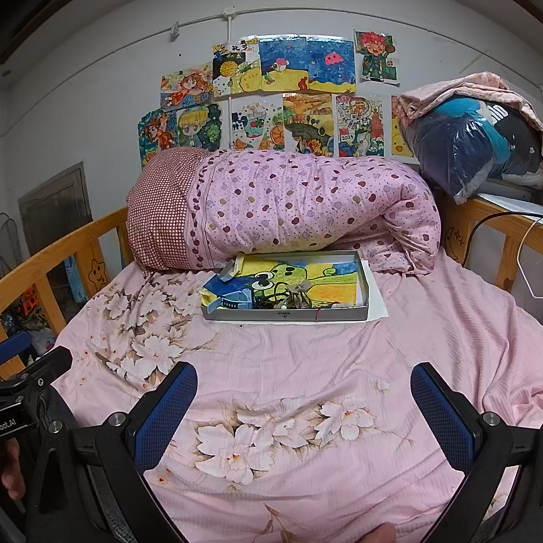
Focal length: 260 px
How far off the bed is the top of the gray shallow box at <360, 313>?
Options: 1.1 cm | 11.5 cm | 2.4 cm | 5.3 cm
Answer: 2.4 cm
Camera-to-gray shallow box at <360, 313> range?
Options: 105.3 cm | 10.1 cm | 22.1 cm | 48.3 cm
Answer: 48.3 cm
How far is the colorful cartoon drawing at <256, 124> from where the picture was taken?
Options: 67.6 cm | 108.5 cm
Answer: 108.5 cm
